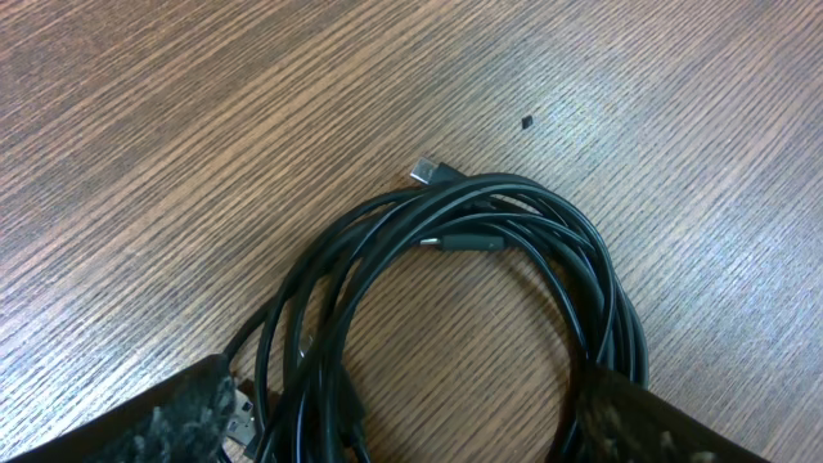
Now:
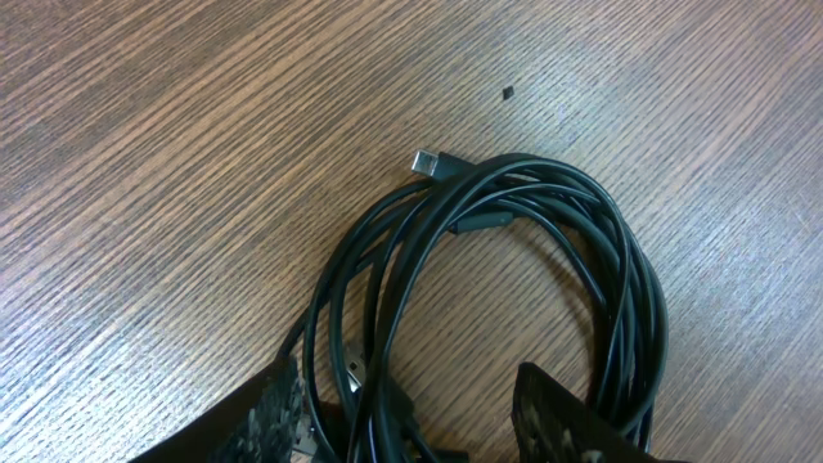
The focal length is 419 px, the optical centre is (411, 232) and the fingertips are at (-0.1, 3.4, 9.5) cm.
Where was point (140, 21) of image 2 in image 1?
[168, 56]
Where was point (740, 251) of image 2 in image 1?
[764, 280]
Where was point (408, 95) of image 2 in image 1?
[428, 125]
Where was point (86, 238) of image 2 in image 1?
[110, 269]
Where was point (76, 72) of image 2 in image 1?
[105, 107]
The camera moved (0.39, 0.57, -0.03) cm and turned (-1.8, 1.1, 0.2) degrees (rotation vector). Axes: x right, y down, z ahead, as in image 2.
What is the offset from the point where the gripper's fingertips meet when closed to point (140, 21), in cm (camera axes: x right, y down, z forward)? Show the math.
In image 1: (168, 56)
Lens distortion: small
With the camera's turn undone = (168, 56) rotated by (1.8, -1.1, -0.2) degrees = (153, 39)
Shift in y = 39 − 21 = 18 px
Pixels from centre = 39 − 232 = -193 px
Depth = (focal length × move down − pixels from centre × move ahead) ÷ shift = (419 × 0.57 − (-193) × (-0.03)) ÷ 18 = (238.83 − 5.79) ÷ 18 = 233.04 ÷ 18 = 12.9 cm
Right of the camera ≈ -8.5 cm
Down from the camera ≈ -6.6 cm
Offset = (right, down, depth) − fingertips = (-8.5, -6.6, 12.9) − (-0.1, 3.4, 9.5) = (-8.4, -10.0, 3.4) cm
Is that point where the fingertips would close? no
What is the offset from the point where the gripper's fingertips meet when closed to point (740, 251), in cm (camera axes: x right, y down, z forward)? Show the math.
In image 1: (764, 280)
Lens distortion: small
With the camera's turn undone = (764, 280) rotated by (1.8, -1.1, -0.2) degrees = (750, 265)
Shift in y = 265 − 251 = 14 px
Pixels from centre = 265 − 232 = 33 px
Depth = (focal length × move down − pixels from centre × move ahead) ÷ shift = (419 × 0.57 − 33 × (-0.03)) ÷ 14 = (238.83 − (-0.99)) ÷ 14 = 239.82 ÷ 14 = 17.1 cm
Right of the camera ≈ 13.6 cm
Down from the camera ≈ 0.8 cm
Offset = (right, down, depth) − fingertips = (13.6, 0.8, 17.1) − (-0.1, 3.4, 9.5) = (13.7, -2.6, 7.6) cm
Is that point where the fingertips would close? no
